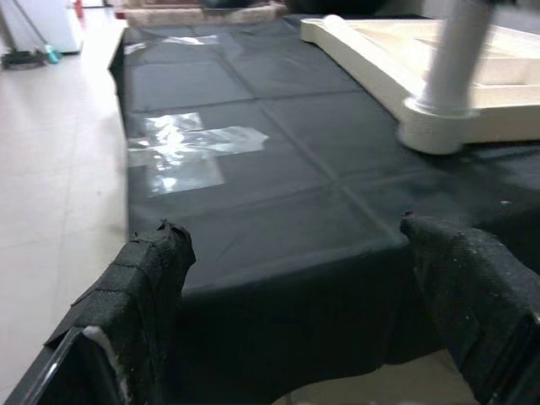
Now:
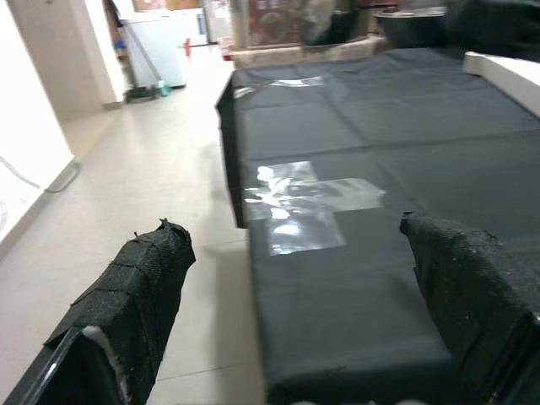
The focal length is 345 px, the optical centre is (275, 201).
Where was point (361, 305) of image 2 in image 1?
[233, 231]
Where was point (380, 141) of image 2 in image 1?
[269, 94]
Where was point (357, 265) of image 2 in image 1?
[234, 198]
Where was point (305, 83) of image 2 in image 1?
[201, 42]
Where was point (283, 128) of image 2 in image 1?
[173, 83]
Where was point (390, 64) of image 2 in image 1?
[287, 27]
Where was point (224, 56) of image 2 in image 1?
[117, 14]
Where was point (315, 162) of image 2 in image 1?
[203, 113]
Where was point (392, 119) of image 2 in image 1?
[283, 75]
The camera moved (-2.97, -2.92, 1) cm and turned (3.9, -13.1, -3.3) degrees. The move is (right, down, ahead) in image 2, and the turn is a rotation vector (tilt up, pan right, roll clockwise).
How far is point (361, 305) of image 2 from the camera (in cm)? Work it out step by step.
Match in image 1: (233, 231)
Lens distortion: small
With the camera's turn undone = (233, 231) rotated by (-3.9, 13.1, 3.3) degrees = (310, 255)
Parallax in x = 310 - 361 = -51 px
Pixels from centre = 310 - 275 = 35 px
Depth = (focal length · move right - pixels from centre · move ahead) / parallax = (345 · (-2.97) - 35 · 1) / (-51) = (-1024.65 - 35) / (-51) = -1059.65 / (-51) = 20.8 cm
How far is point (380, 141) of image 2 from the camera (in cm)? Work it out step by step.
Match in image 1: (269, 94)
Lens distortion: small
With the camera's turn undone = (269, 94) rotated by (-3.9, 13.1, 3.3) degrees = (354, 119)
Parallax in x = 354 - 380 = -26 px
Pixels from centre = 354 - 275 = 79 px
Depth = (focal length · move right - pixels from centre · move ahead) / parallax = (345 · (-2.97) - 79 · 1) / (-26) = (-1024.65 - 79) / (-26) = -1103.65 / (-26) = 42.4 cm
